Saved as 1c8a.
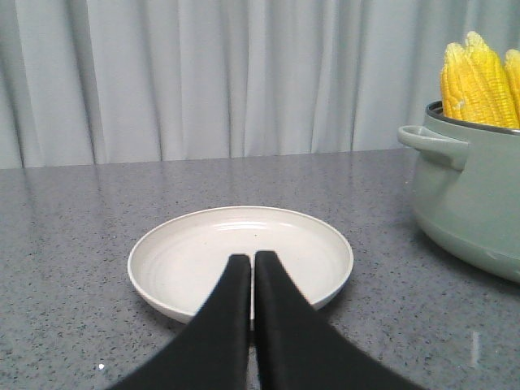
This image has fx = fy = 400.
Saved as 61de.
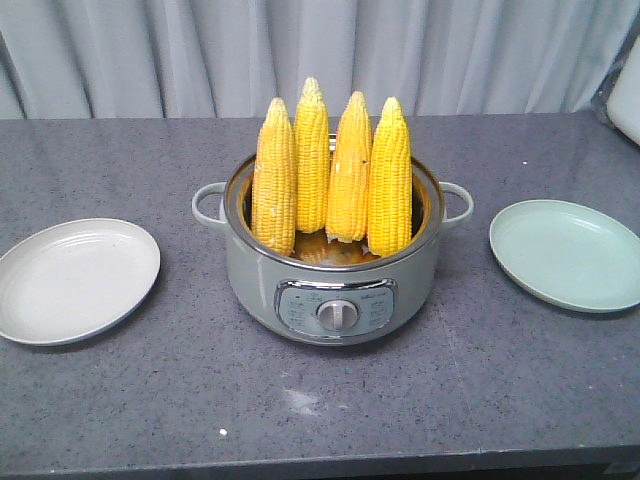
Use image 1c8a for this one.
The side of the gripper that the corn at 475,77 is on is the right.
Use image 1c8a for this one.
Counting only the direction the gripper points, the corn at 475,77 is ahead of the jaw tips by 31.1 cm.
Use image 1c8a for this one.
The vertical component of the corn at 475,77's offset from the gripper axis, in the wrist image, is 1.6 cm up.
